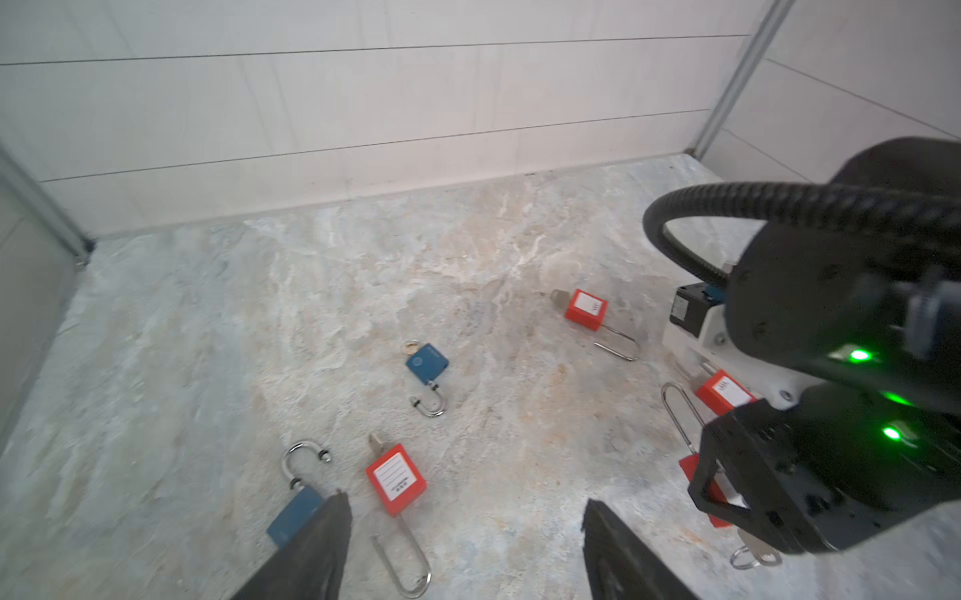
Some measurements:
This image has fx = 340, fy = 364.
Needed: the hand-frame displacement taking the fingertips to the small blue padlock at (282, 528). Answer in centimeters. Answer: I'd say 14.9 cm left, 18.5 cm down and 11.8 cm forward.
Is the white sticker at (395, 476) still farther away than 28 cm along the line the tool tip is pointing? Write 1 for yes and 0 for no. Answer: 0
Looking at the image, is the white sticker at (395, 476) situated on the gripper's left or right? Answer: The answer is left.
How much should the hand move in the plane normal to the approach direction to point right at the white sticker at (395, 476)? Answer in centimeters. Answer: The sideways and vertical offset from the gripper's axis to the white sticker at (395, 476) is 5.9 cm left and 16.9 cm down.
